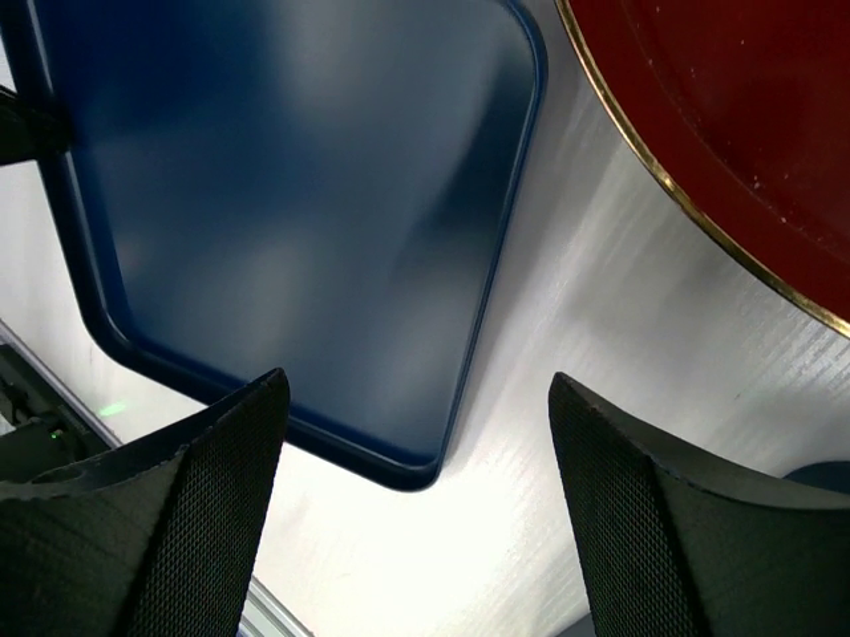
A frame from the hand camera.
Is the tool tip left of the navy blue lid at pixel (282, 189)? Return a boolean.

False

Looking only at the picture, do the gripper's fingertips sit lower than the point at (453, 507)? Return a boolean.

False

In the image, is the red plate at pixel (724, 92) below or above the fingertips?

Above

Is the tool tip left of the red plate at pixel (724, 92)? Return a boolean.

True

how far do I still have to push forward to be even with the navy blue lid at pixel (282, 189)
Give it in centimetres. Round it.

8 cm

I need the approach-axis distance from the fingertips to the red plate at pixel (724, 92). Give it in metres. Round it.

0.04 m

